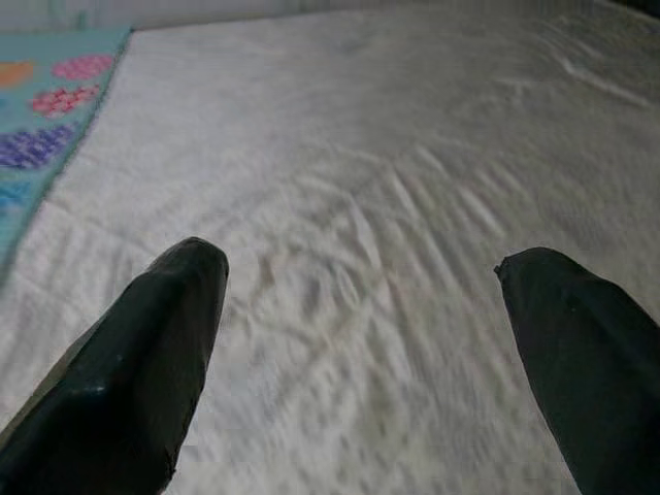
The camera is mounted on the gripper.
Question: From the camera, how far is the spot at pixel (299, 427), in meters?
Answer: About 0.33 m.

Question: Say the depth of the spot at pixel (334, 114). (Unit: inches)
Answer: Roughly 28 in from the viewpoint.

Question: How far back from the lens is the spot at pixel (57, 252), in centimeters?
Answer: I'd say 50 cm.

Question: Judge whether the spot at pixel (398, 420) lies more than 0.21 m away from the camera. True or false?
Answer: True

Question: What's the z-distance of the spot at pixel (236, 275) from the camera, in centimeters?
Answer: 45 cm.

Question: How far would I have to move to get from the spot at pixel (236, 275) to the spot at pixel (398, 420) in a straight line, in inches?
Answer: 9 in or so.

